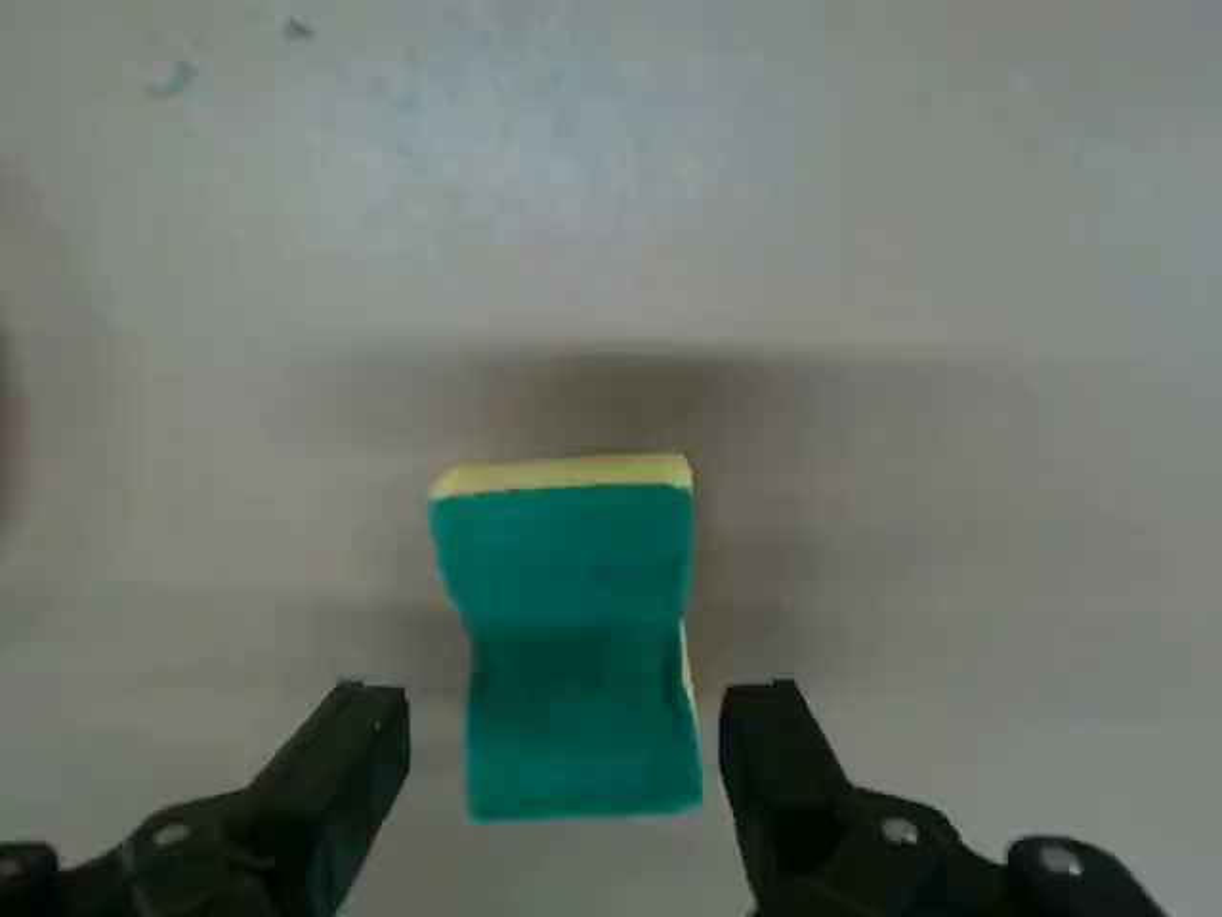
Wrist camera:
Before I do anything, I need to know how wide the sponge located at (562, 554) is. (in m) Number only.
0.057
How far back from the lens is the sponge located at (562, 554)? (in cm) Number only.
19.2
